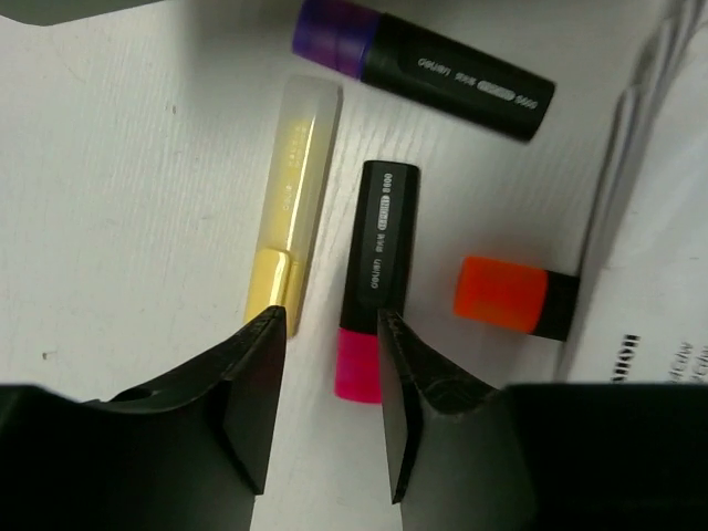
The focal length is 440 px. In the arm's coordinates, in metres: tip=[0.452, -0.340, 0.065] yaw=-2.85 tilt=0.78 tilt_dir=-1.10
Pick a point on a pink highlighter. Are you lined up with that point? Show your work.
Pink highlighter: pixel (376, 278)
Where the gripper would land, going straight down: (349, 298)
Error right in the image ≈ 0.012 m
Error up in the image ≈ 0.009 m
Image right, in the arm's axes = (cos(yaw), sin(yaw)) = (cos(-2.85), sin(-2.85)) = (-0.958, -0.287)
Image up, in the arm's axes = (-sin(yaw), cos(yaw)) = (0.287, -0.958)
Move = error right × image right + error up × image up = 0.012 × (-0.958, -0.287) + 0.009 × (0.287, -0.958) = (-0.009, -0.012) m
Target = tip + move = (0.452, -0.340) + (-0.009, -0.012) = (0.443, -0.352) m
Distance to move = √((-0.009)² + (-0.012)²) = 0.015 m
Lined up (within 0.02 m)? 0.015 < 0.02, so yes
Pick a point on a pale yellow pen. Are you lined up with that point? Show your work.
Pale yellow pen: pixel (293, 199)
Where the gripper would land, going straight down: (349, 298)
Error right in the image ≈ -0.024 m
Error up in the image ≈ 0.042 m
Image right, in the arm's axes = (cos(yaw), sin(yaw)) = (cos(-2.85), sin(-2.85)) = (-0.958, -0.287)
Image up, in the arm's axes = (-sin(yaw), cos(yaw)) = (0.287, -0.958)
Move = error right × image right + error up × image up = -0.024 × (-0.958, -0.287) + 0.042 × (0.287, -0.958) = (0.035, -0.033) m
Target = tip + move = (0.452, -0.340) + (0.035, -0.033) = (0.487, -0.373) m
Distance to move = √(0.035² + (-0.033)²) = 0.048 m
Lined up (within 0.02 m)? 0.048 ≥ 0.02, so no
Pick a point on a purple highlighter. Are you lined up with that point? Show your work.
Purple highlighter: pixel (426, 66)
Where the gripper would land, going straight down: (349, 298)
Error right in the image ≈ 0.030 m
Error up in the image ≈ 0.093 m
Image right, in the arm's axes = (cos(yaw), sin(yaw)) = (cos(-2.85), sin(-2.85)) = (-0.958, -0.287)
Image up, in the arm's axes = (-sin(yaw), cos(yaw)) = (0.287, -0.958)
Move = error right × image right + error up × image up = 0.030 × (-0.958, -0.287) + 0.093 × (0.287, -0.958) = (-0.002, -0.098) m
Target = tip + move = (0.452, -0.340) + (-0.002, -0.098) = (0.450, -0.438) m
Distance to move = √((-0.002)² + (-0.098)²) = 0.098 m
Lined up (within 0.02 m)? 0.098 ≥ 0.02, so no
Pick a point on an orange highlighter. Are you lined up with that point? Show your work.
Orange highlighter: pixel (514, 297)
Where the gripper would land, going straight down: (349, 298)
Error right in the image ≈ 0.068 m
Error up in the image ≈ 0.004 m
Image right, in the arm's axes = (cos(yaw), sin(yaw)) = (cos(-2.85), sin(-2.85)) = (-0.958, -0.287)
Image up, in the arm's axes = (-sin(yaw), cos(yaw)) = (0.287, -0.958)
Move = error right × image right + error up × image up = 0.068 × (-0.958, -0.287) + 0.004 × (0.287, -0.958) = (-0.064, -0.023) m
Target = tip + move = (0.452, -0.340) + (-0.064, -0.023) = (0.388, -0.363) m
Distance to move = √((-0.064)² + (-0.023)²) = 0.068 m
Lined up (within 0.02 m)? 0.068 ≥ 0.02, so no
